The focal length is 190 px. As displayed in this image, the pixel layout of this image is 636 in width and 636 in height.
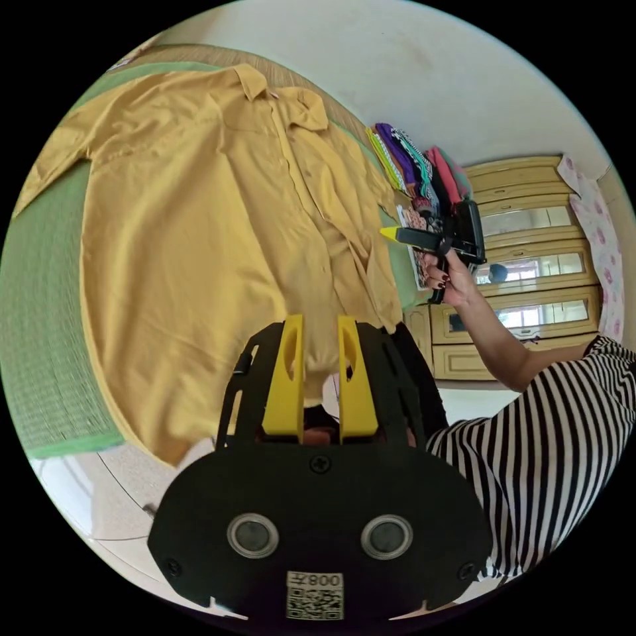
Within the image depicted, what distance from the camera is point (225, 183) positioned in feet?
0.480

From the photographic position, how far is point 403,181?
554 mm

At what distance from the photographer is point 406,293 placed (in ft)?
1.549

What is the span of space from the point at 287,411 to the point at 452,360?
146.8 cm

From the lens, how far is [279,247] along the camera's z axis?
0.194 metres

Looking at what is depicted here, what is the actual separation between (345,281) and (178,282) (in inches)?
8.27

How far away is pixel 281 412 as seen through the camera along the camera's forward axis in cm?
6.6

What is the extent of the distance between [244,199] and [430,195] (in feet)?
3.014

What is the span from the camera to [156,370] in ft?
0.337

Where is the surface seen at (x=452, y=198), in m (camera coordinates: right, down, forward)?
(0.648, -0.613, 0.649)

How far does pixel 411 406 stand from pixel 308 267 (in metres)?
0.184

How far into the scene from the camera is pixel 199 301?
131 mm

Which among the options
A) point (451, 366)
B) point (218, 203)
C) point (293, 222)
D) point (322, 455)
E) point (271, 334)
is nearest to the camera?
point (322, 455)

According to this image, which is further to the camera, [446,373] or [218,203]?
[446,373]

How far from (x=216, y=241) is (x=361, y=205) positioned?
0.309 metres

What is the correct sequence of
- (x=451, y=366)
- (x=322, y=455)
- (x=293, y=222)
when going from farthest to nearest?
1. (x=451, y=366)
2. (x=293, y=222)
3. (x=322, y=455)

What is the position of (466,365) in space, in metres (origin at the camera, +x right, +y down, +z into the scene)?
(1.051, 0.300, 1.079)

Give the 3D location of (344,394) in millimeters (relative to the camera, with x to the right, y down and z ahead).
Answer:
(10, 29, 74)

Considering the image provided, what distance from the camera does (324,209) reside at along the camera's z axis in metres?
0.249

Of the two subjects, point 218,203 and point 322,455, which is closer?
point 322,455

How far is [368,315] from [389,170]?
25.73 inches

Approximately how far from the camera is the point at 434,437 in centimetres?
27.3

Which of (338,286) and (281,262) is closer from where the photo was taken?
(281,262)
